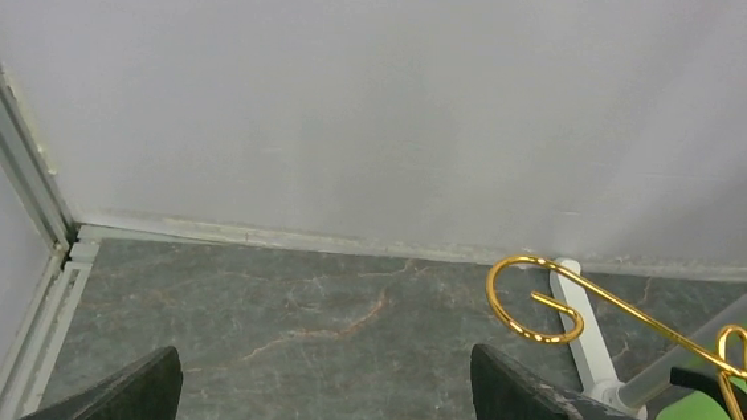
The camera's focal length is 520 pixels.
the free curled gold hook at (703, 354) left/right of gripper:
right
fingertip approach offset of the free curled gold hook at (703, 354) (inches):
2
